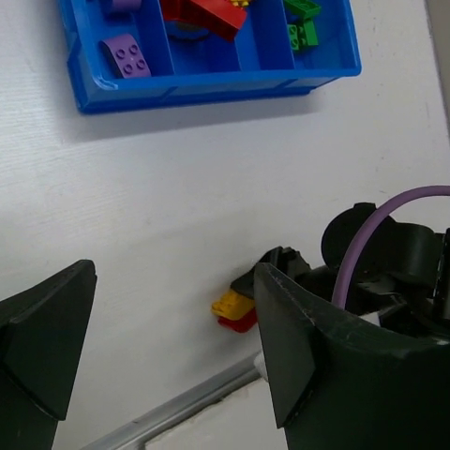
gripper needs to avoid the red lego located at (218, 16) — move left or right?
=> left
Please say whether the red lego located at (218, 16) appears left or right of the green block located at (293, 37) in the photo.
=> left
